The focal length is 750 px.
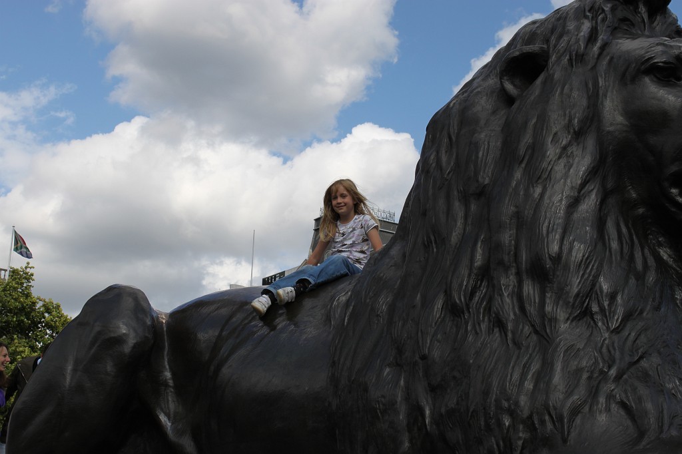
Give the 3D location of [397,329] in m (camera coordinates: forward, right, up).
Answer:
(2.72, 0.21, -0.37)

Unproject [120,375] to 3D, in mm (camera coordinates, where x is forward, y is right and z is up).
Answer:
(3688, -1079, -727)

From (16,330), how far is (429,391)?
113 feet

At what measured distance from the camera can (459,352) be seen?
2.49m

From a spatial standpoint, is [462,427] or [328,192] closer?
[462,427]

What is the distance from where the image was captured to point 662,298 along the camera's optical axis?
2447 millimetres

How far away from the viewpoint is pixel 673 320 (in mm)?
2424

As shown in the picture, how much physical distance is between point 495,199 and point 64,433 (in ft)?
7.93

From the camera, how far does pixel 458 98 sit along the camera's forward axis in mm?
3016

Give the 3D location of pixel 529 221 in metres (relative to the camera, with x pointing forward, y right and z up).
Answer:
(2.48, 0.62, 0.02)

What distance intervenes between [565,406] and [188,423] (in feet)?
6.46

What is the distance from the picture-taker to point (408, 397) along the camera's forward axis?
256 centimetres

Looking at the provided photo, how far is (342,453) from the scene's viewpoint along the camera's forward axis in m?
2.78

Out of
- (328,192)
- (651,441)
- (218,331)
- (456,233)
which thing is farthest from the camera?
(328,192)

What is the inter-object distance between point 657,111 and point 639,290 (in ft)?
1.92

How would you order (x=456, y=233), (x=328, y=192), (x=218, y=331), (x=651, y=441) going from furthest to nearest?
(x=328, y=192)
(x=218, y=331)
(x=456, y=233)
(x=651, y=441)

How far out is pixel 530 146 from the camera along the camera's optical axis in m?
2.57

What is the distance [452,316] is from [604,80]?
948 millimetres

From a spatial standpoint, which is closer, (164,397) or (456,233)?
(456,233)

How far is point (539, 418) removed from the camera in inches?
88.4

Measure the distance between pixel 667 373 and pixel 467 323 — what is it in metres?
0.62

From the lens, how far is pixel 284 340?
330 cm

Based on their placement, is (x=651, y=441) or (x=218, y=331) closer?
(x=651, y=441)
